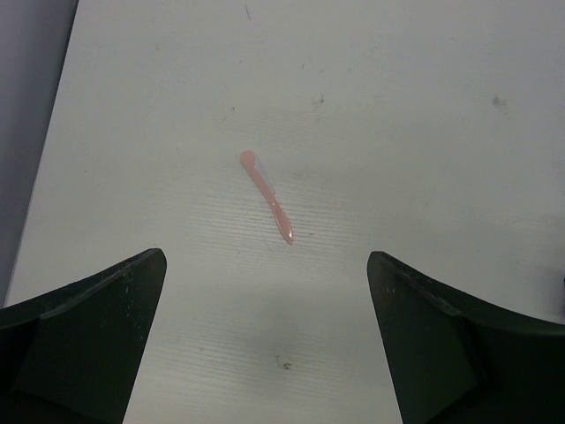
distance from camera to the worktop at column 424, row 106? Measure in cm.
36.7 cm
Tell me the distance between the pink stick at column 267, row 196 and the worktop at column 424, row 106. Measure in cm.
19.5 cm
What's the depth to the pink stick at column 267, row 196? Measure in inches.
13.9 in
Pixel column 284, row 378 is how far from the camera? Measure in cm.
32.9 cm
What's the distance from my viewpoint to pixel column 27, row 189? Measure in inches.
14.5 in
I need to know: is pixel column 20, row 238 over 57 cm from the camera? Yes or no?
No
